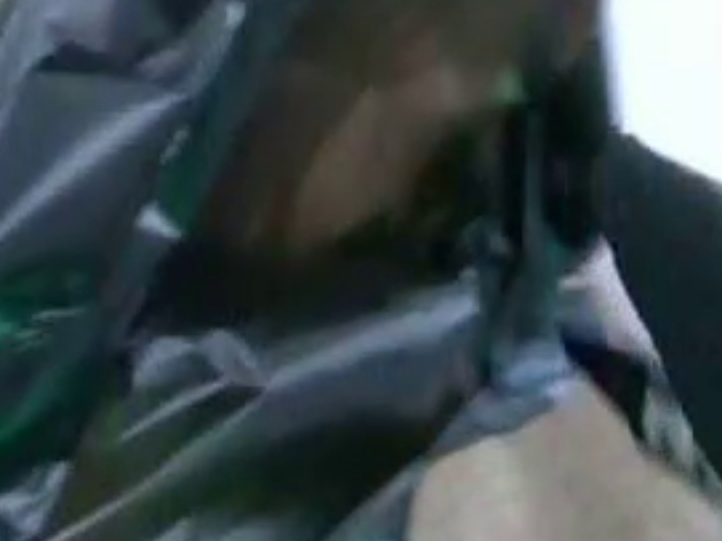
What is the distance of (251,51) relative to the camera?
221 mm

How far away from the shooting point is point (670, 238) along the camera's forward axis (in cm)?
11.8

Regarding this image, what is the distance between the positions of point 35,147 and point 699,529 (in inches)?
28.24

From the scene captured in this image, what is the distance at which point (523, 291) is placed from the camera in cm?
37.0

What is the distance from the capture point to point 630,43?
0.832m

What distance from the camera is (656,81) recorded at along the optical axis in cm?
81.2

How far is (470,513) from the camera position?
68.3 cm

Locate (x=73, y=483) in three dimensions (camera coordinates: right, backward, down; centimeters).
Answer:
(-8.8, -26.2, 5.0)

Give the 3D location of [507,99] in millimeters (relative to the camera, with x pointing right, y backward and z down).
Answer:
(56, -358, -51)

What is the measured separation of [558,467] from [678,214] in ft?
2.159

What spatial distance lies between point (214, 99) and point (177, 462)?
103 mm

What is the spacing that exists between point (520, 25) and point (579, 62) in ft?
0.089

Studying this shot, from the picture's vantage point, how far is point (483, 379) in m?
0.359

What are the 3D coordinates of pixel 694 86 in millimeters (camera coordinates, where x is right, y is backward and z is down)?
(272, -785, -118)

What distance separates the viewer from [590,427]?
794 mm

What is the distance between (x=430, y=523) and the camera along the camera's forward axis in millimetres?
660

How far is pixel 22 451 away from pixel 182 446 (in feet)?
0.165
